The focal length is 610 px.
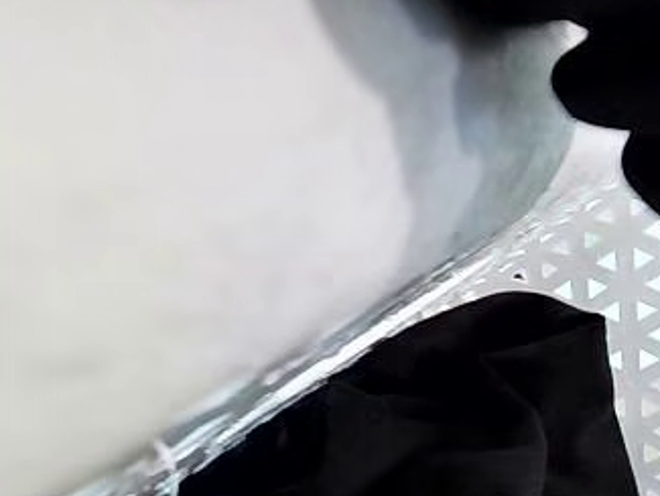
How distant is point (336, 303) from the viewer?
0.080m

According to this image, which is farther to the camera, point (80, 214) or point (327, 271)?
point (327, 271)

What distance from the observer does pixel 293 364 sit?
85 millimetres

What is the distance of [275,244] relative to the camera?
68 mm

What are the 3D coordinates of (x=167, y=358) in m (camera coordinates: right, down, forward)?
(-0.018, 0.012, 0.066)

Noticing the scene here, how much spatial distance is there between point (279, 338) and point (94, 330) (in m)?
0.025

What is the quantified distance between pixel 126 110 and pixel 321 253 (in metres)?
0.028

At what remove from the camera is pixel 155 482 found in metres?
0.080

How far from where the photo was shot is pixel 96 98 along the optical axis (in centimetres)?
5.3

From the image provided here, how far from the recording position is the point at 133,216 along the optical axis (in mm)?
57

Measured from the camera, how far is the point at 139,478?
0.247 ft

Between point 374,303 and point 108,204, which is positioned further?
point 374,303

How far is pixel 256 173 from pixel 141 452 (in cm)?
3.6

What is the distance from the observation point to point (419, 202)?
7.9 centimetres

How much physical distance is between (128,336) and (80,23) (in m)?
0.029

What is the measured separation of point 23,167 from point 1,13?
1.2 centimetres

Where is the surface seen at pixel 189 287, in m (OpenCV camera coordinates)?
(-0.014, 0.004, 0.063)

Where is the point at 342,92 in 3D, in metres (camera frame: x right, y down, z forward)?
(0.001, -0.016, 0.064)

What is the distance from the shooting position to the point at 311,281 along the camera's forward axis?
0.075m

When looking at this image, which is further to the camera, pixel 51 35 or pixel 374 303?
pixel 374 303
